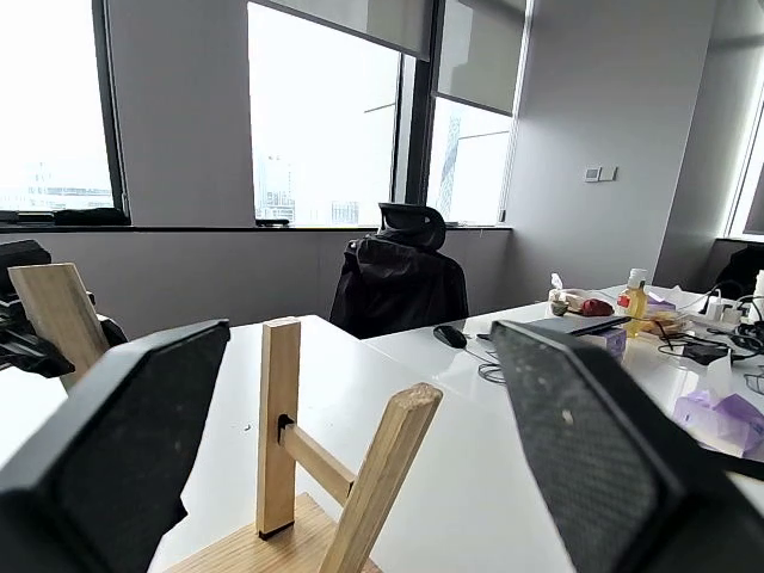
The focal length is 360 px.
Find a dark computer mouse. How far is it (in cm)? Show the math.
Location: (451, 337)
Endpoints: (435, 328), (466, 343)
Apparent size = sqrt((466 - 435)^2 + (343 - 328)^2) = 34 px
True size ≈ 9.0 cm
Distance = focal length * true size / apparent size = 360 * 9.0 / 34 = 95.3 cm
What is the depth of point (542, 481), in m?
0.078
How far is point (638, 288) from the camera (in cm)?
100.1
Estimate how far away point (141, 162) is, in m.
1.282
